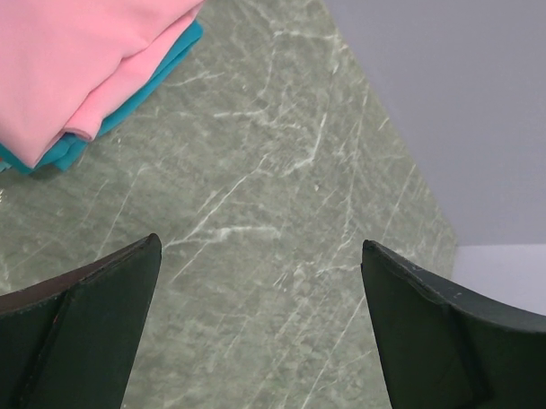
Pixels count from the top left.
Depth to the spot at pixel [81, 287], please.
90mm
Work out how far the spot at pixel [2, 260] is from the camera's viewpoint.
241mm
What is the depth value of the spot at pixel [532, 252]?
878mm
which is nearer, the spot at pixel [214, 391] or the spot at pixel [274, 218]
the spot at pixel [214, 391]
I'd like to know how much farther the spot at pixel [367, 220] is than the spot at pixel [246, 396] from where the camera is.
235mm
